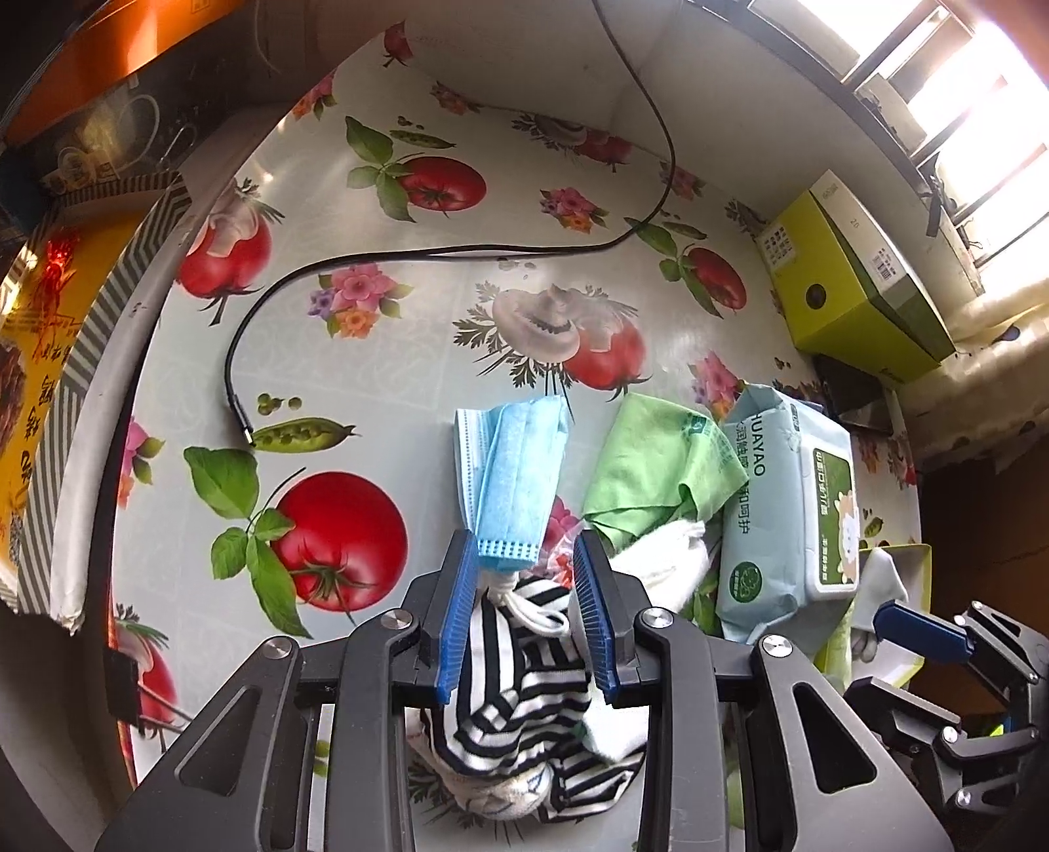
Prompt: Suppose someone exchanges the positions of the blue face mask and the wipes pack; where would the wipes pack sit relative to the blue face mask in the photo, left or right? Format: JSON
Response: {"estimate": "left"}

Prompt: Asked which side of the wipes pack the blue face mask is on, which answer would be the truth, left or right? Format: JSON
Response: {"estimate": "left"}

